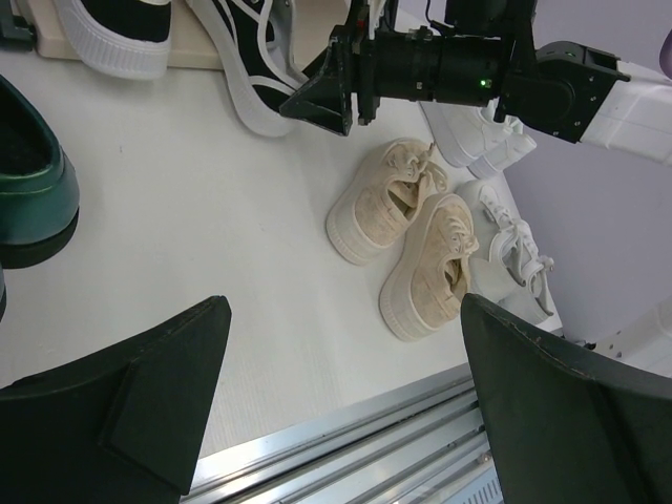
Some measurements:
Suppose a cable pulls the glossy green shoe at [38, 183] and the black-and-white sneaker at [250, 32] toward the lens at the same speed. Does the glossy green shoe arrive first?
Yes.

If y coordinates were measured upward from the bottom edge of the photo, which of the beige sneaker at [423, 293] or the glossy green shoe would have the smaller y?
The beige sneaker.

Does a band rising from the image's bottom edge touch the glossy green shoe before it touches the beige sneaker at [423, 293]?
No.

Which direction, right or left, would the glossy green shoe need to go to end up on the other side of the beige sneaker at [423, 293] as seen by the camera?
Right.

If the black-and-white sneaker at [250, 32] and the glossy green shoe were towed in a line straight toward the camera, would the black-and-white sneaker at [250, 32] be in front?
No.

Going straight to the black-and-white sneaker at [250, 32] from the beige sneaker at [423, 293], does the wrist move toward the image's left or right side?
Left.

